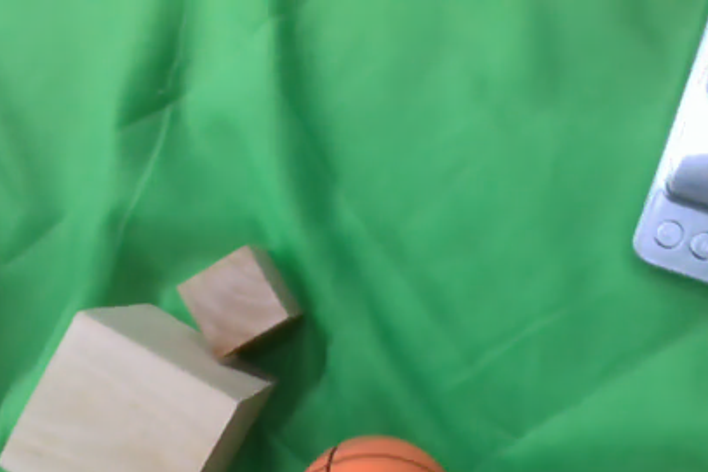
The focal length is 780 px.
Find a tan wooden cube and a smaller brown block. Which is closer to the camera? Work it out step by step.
Tan wooden cube: at (136, 418), depth ≈ 25.1 cm
Smaller brown block: at (240, 300), depth ≈ 27.7 cm
Depths: 25.1 < 27.7
Answer: tan wooden cube
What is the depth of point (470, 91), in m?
0.293
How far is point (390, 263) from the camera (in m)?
0.297
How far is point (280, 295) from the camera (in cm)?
28.3
